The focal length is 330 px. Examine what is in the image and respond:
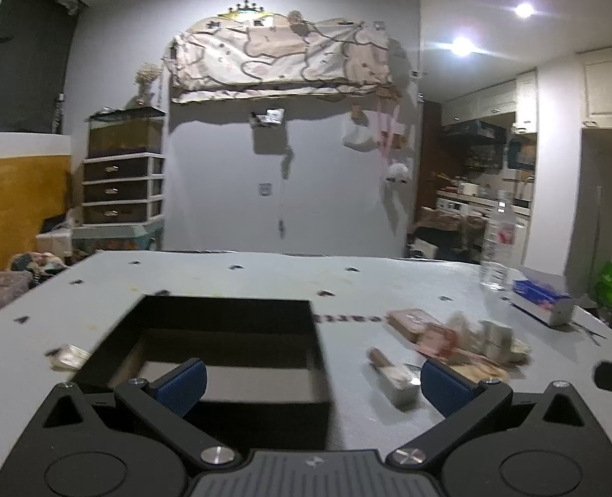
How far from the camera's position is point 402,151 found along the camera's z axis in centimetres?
139.9

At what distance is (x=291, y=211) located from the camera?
1.461 metres

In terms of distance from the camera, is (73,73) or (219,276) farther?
(73,73)

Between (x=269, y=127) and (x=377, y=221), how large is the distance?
65.3cm

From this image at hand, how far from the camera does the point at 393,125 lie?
1.369 meters

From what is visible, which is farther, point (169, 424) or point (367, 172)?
point (367, 172)

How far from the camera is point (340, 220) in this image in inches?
57.96

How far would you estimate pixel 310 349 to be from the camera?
33.0cm

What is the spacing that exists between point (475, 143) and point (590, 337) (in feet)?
11.189

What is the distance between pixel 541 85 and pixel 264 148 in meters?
1.979

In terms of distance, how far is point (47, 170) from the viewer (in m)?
1.125

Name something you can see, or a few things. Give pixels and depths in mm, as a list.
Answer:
- open black box (226, 343): 350 mm

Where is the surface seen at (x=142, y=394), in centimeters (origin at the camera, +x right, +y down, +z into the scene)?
(-4.9, 4.2, 8.0)

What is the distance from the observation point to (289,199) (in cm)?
144.9

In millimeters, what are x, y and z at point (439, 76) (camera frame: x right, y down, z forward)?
(1214, -1639, 2536)

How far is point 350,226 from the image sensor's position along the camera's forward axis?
1.479 metres

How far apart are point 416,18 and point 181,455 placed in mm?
1806

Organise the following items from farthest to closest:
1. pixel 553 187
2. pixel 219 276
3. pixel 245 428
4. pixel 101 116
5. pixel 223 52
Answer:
pixel 553 187 → pixel 223 52 → pixel 101 116 → pixel 219 276 → pixel 245 428
